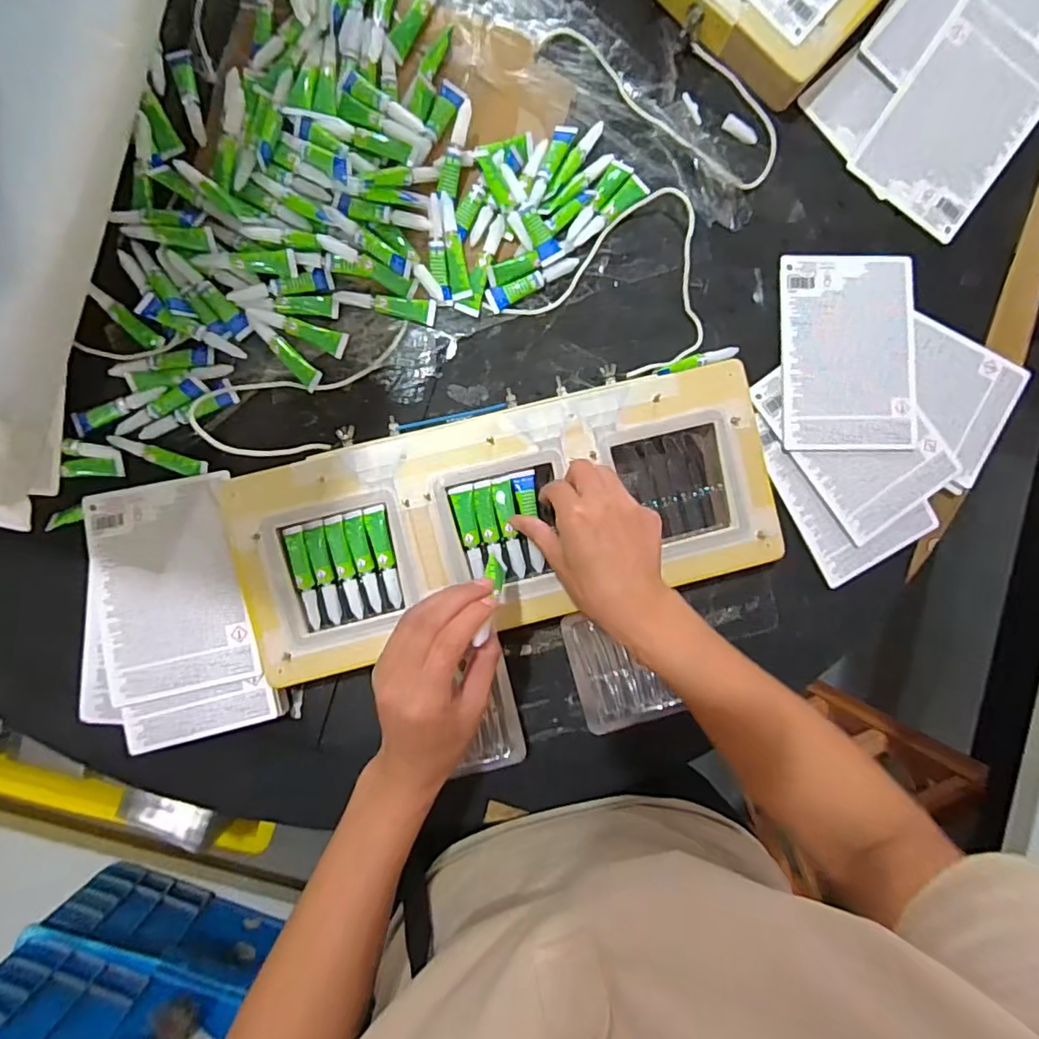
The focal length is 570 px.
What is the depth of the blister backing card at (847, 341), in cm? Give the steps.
Opposite edges: (847, 256), (847, 451)
Physical span ≈ 16.9 cm
Apparent span = 451 − 256 = 195 px
Distance from the camera = focal length × physical span / apparent span = 570 × 16.9 / 195 = 49.4 cm
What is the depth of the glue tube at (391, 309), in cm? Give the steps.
Opposite edges: (333, 298), (436, 313)
Physical span ≈ 8.6 cm
Apparent span = √((436 − 333)² + (313 − 298)²) = 104 px
Distance from the camera = focal length × physical span / apparent span = 570 × 8.6 / 104 = 47.1 cm
